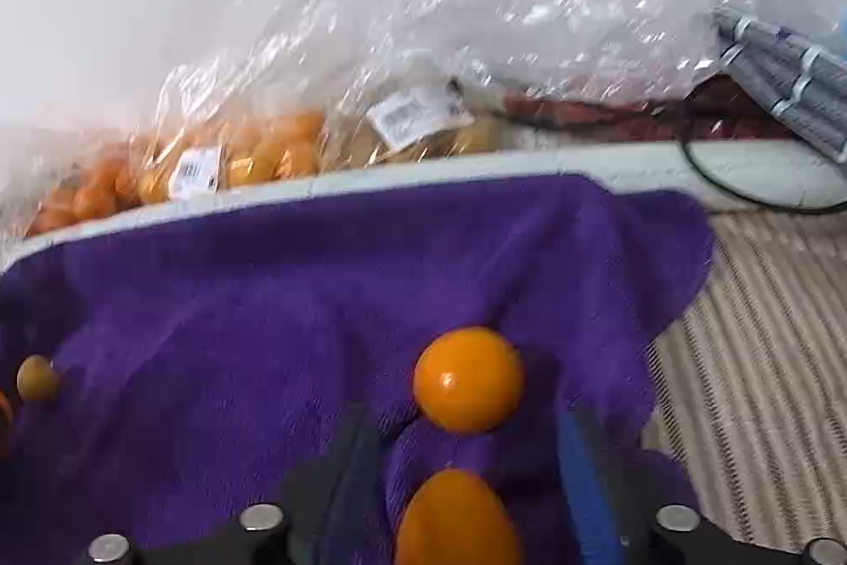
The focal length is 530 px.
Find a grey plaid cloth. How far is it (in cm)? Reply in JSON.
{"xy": [805, 81], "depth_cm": 19.7}
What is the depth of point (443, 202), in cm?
22.5
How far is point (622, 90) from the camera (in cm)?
23.6
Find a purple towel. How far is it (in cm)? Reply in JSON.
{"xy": [211, 349], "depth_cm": 21.8}
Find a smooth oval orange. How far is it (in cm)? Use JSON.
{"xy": [456, 560], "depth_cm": 10.6}
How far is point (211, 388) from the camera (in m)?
0.20
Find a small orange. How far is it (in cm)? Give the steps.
Location: (470, 375)
Edge pixels: (413, 380), (523, 380)
Apparent size = 523 - 413 = 110 px
True size ≈ 3.5 cm
Depth = focal length × true size / apparent size = 530 × 3.5 / 110 = 16.9 cm
